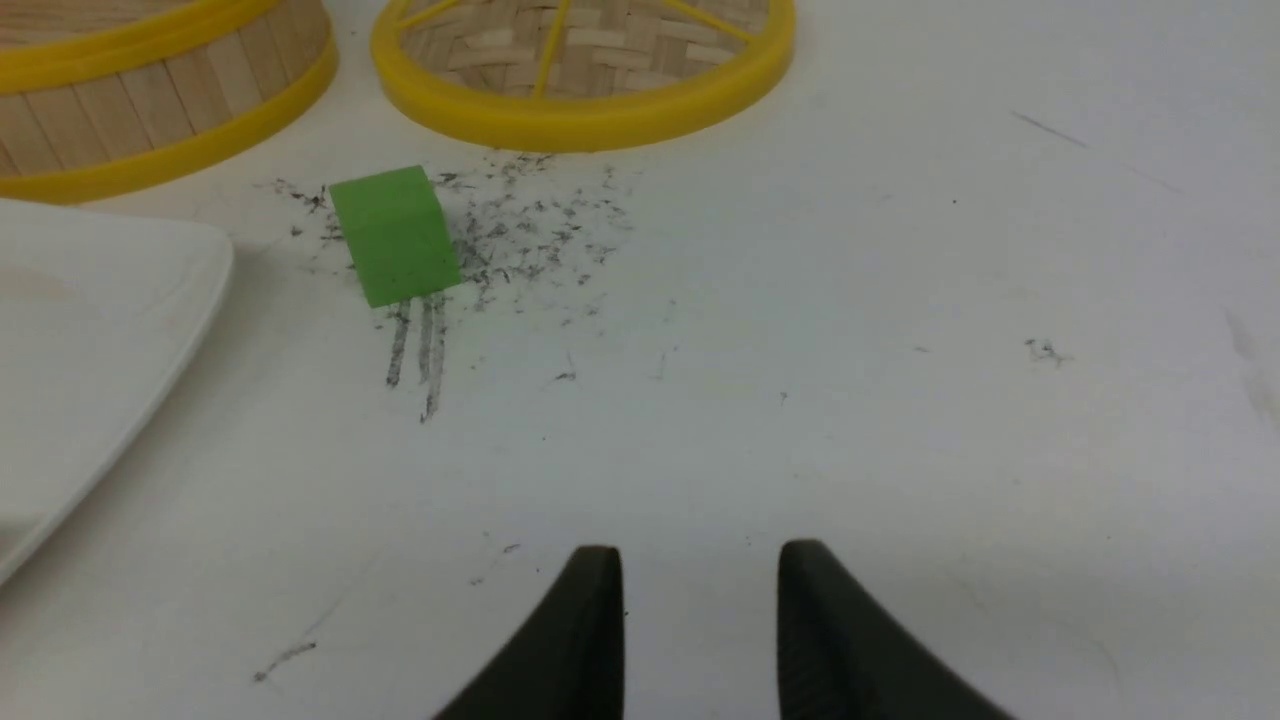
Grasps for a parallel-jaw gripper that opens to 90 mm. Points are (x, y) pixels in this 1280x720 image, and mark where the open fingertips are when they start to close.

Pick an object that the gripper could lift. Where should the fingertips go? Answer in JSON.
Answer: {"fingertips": [[323, 274], [473, 235]]}

